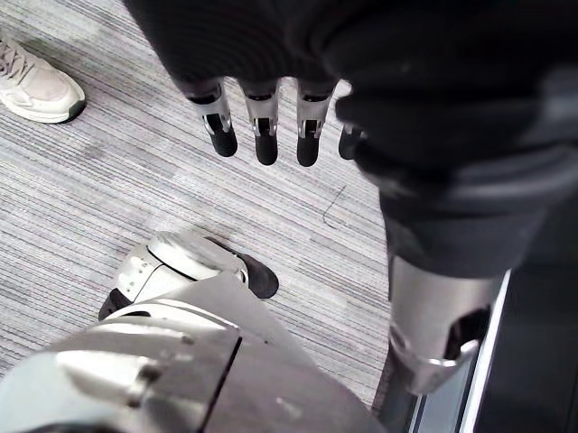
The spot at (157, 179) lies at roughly 21.9 in from the camera.
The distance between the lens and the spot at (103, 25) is 23.3 in.
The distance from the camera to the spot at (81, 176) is 20.8 in.
